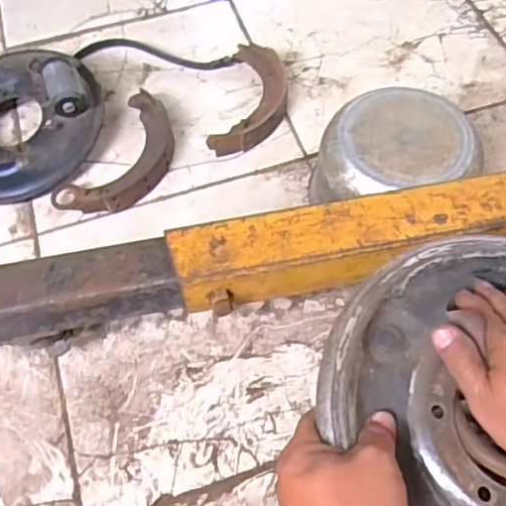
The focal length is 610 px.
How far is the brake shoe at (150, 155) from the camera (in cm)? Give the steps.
Opposite edges: (154, 96), (61, 210)
Real size parallel to the image plane ≈ 21.6 cm
Apparent size = √((154 - 61)² + (210 - 96)²) = 147 px
Distance from the camera = focal length · real size / apparent size = 610 · 21.6 / 147 = 89.6 cm
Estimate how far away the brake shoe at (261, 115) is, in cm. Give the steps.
Opposite edges: (255, 44), (218, 157)
Real size parallel to the image plane ≈ 18.4 cm
Apparent size = √((255 - 218)² + (157 - 44)²) = 119 px
Distance from the camera = focal length · real size / apparent size = 610 · 18.4 / 119 = 94.3 cm
